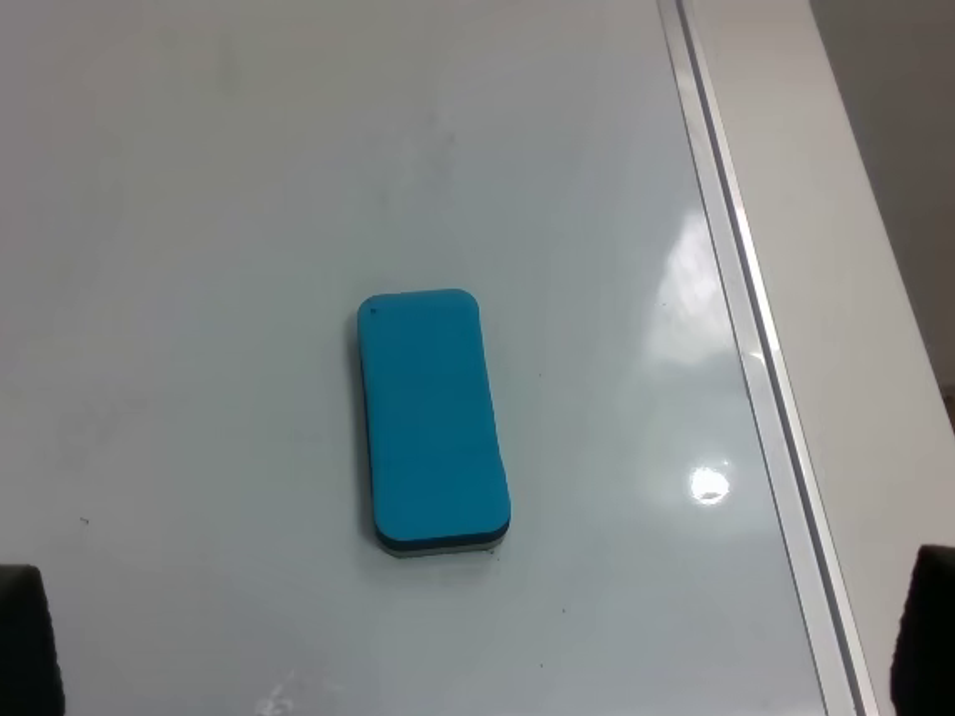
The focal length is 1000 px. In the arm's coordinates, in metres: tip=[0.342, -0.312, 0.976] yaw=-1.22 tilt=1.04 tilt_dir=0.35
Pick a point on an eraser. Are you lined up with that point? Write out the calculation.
Eraser: pixel (433, 419)
Where the gripper would land if lowered straight down: below the image
Offset right in the image: about -0.011 m
Offset up in the image: about 0.208 m
Image right, in the arm's axes = (cos(yaw), sin(yaw)) = (cos(-1.22), sin(-1.22)) = (0.344, -0.939)
Image up, in the arm's axes = (-sin(yaw), cos(yaw)) = (0.939, 0.344)
Move = offset right * image right + offset up * image up = -0.011 * (0.344, -0.939) + 0.208 * (0.939, 0.344) = (0.192, 0.082) m
New position = tip + move = (0.342, -0.312) + (0.192, 0.082) = (0.534, -0.230) m
Distance to move = sqrt(0.192^2 + 0.082^2) = 0.209 m
Lined up (within 0.02 m)? 0.209 >= 0.02, so no
